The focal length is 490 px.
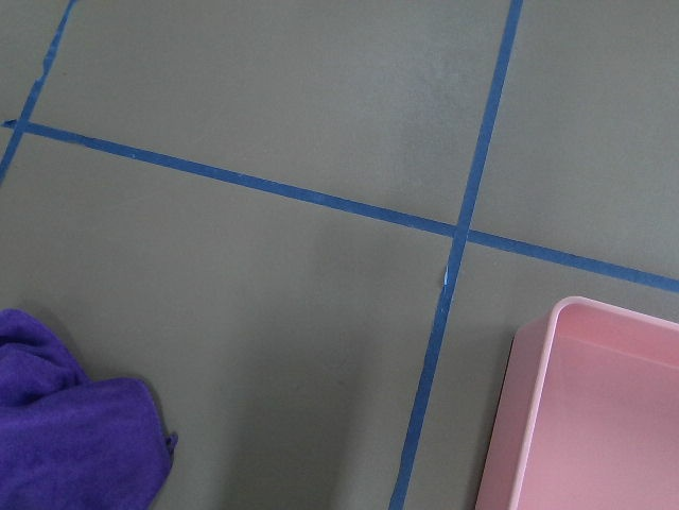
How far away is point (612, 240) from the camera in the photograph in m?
0.383

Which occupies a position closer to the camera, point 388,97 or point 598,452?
point 598,452

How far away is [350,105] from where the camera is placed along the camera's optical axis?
42.1cm

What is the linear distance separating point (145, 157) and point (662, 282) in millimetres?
431

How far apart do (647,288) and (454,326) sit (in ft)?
0.491

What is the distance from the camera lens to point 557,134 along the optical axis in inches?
15.86

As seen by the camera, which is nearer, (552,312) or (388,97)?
(552,312)

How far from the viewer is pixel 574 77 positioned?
411 millimetres

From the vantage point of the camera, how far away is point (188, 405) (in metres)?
0.383

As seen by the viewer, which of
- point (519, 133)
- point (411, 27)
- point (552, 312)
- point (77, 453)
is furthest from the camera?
point (411, 27)

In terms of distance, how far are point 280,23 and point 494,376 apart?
35.2cm

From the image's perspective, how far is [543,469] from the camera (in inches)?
13.95

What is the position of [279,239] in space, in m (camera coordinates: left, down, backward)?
(0.050, -0.011, -0.403)

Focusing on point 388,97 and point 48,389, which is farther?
point 388,97

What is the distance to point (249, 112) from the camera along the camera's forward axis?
42.7cm

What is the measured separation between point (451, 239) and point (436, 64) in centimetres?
15.5

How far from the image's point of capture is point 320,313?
15.31 inches

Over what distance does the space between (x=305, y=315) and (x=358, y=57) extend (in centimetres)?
22.8

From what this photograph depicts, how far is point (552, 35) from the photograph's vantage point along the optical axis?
42.0 cm

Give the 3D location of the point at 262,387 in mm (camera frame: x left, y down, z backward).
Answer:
(61, 104, -381)

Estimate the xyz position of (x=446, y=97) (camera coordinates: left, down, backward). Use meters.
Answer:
(-0.089, -0.132, -0.416)

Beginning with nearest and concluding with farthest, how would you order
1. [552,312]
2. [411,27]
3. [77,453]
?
[552,312], [77,453], [411,27]

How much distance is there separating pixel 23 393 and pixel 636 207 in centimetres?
47.9
